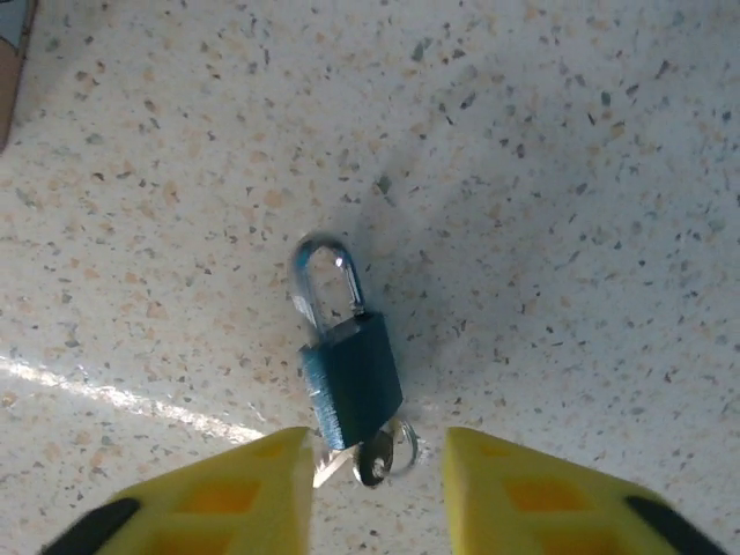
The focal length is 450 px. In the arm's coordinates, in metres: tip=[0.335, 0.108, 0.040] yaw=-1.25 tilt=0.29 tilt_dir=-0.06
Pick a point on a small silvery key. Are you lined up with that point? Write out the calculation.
Small silvery key: pixel (377, 459)
Going straight down, the gripper lands at: (370, 413)
Error right in the image ≈ 0.002 m
Error up in the image ≈ -0.017 m
Image right, in the arm's axes = (cos(yaw), sin(yaw)) = (cos(-1.25), sin(-1.25)) = (0.315, -0.949)
Image up, in the arm's axes = (-sin(yaw), cos(yaw)) = (0.949, 0.315)
Move = error right × image right + error up × image up = 0.002 × (0.315, -0.949) + (-0.017) × (0.949, 0.315) = (-0.016, -0.007) m
Goal = tip + move = (0.335, 0.108) + (-0.016, -0.007) = (0.319, 0.101) m
Distance to move = √((-0.016)² + (-0.007)²) = 0.017 m
Lined up (within 0.02 m)? 0.017 < 0.02, so yes
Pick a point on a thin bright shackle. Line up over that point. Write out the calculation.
Thin bright shackle: pixel (323, 275)
Going straight down, the gripper lands at: (370, 413)
Error right in the image ≈ -0.010 m
Error up in the image ≈ 0.032 m
Image right, in the arm's axes = (cos(yaw), sin(yaw)) = (cos(-1.25), sin(-1.25)) = (0.315, -0.949)
Image up, in the arm's axes = (-sin(yaw), cos(yaw)) = (0.949, 0.315)
Move = error right × image right + error up × image up = -0.010 × (0.315, -0.949) + 0.032 × (0.949, 0.315) = (0.027, 0.020) m
Goal = tip + move = (0.335, 0.108) + (0.027, 0.020) = (0.362, 0.128) m
Distance to move = √(0.027² + 0.020²) = 0.034 m
Lined up before moving (within 0.02 m)? 0.034 ≥ 0.02, so no
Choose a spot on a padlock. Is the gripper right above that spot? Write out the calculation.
Padlock: pixel (350, 376)
Going straight down, the gripper lands at: (370, 413)
Error right in the image ≈ -0.005 m
Error up in the image ≈ 0.010 m
Image right, in the arm's axes = (cos(yaw), sin(yaw)) = (cos(-1.25), sin(-1.25)) = (0.315, -0.949)
Image up, in the arm's axes = (-sin(yaw), cos(yaw)) = (0.949, 0.315)
Move = error right × image right + error up × image up = -0.005 × (0.315, -0.949) + 0.010 × (0.949, 0.315) = (0.008, 0.008) m
Goal = tip + move = (0.335, 0.108) + (0.008, 0.008) = (0.343, 0.116) m
Distance to move = √(0.008² + 0.008²) = 0.011 m
Lined up (within 0.02 m)? 0.011 < 0.02, so yes
